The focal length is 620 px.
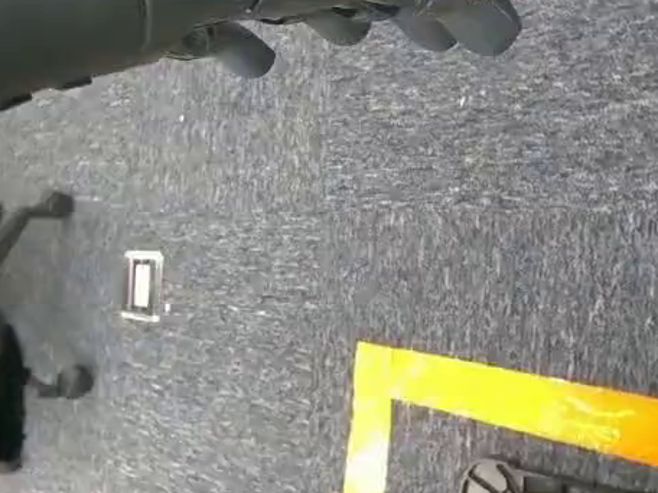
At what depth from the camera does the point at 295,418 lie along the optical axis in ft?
2.435

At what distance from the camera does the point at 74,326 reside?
3.633 ft

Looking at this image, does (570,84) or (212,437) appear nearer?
(570,84)

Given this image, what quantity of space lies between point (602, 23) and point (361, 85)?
26.3 centimetres

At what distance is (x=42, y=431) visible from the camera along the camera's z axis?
3.851 ft

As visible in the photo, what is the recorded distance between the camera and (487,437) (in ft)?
1.889

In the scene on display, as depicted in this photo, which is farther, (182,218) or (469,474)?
(182,218)

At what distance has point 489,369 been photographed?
0.577 m

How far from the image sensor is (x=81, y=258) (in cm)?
110.1

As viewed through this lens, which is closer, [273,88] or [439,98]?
[439,98]

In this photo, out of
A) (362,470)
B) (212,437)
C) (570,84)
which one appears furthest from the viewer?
(212,437)

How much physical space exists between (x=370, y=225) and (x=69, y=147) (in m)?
0.714

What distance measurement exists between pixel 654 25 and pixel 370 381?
1.427 ft

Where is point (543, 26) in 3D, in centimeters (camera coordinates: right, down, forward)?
(19.7, -20.2, 55.8)

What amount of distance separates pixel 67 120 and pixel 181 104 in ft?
1.165

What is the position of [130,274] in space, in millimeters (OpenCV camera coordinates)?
(-311, 45, 994)

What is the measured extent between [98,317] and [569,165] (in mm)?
812

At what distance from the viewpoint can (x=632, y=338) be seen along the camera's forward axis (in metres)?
0.494

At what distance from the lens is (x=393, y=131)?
664 mm

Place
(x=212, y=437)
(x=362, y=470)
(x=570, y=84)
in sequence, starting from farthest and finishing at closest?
(x=212, y=437) > (x=362, y=470) > (x=570, y=84)

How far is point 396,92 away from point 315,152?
0.127 meters

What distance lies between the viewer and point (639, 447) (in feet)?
1.589

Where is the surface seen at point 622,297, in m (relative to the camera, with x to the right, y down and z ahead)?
(0.246, 0.043, 0.500)
